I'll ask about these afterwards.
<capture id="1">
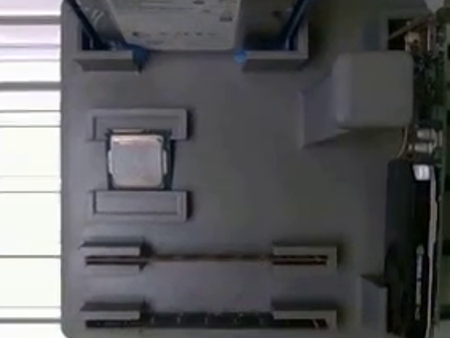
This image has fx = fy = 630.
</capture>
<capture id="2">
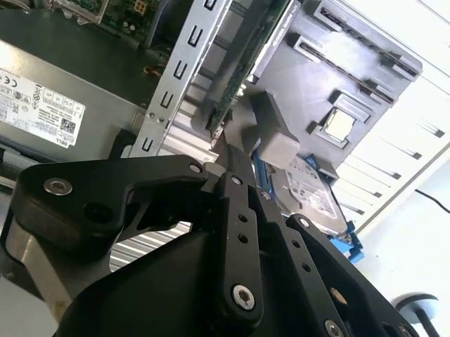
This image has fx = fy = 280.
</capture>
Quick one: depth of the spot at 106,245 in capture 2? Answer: 6.9 centimetres from the camera.
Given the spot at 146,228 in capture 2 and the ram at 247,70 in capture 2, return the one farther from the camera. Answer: The ram at 247,70 in capture 2 sits farther back.
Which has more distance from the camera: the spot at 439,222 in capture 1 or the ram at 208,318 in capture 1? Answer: The ram at 208,318 in capture 1 is farther.
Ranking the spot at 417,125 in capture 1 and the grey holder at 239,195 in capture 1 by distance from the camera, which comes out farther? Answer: The grey holder at 239,195 in capture 1 is further.
